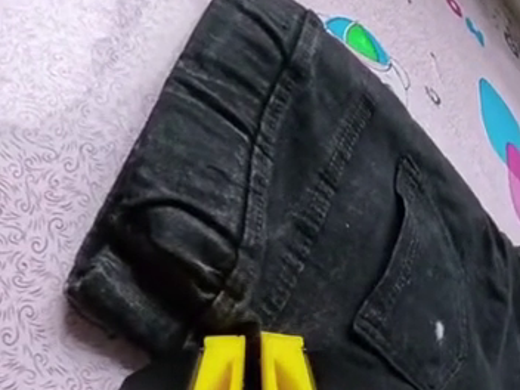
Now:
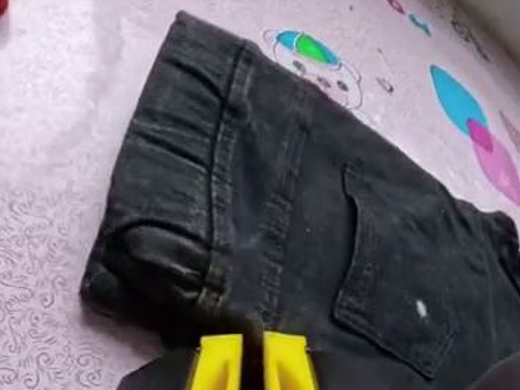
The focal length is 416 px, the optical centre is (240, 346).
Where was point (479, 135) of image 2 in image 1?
[515, 162]
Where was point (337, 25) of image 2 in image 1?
[392, 19]
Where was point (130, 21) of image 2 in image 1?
out of view
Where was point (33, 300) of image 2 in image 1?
out of view
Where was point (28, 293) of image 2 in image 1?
out of view
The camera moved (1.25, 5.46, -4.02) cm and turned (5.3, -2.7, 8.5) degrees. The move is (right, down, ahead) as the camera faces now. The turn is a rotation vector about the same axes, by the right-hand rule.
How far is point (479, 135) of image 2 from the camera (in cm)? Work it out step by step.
In image 1: (515, 162)
Lens distortion: too large to triangulate
Depth by eye ≈ 59.1 cm
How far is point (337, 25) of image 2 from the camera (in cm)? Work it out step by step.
In image 1: (392, 19)
Lens distortion: too large to triangulate
Depth by eye ≈ 45.6 cm
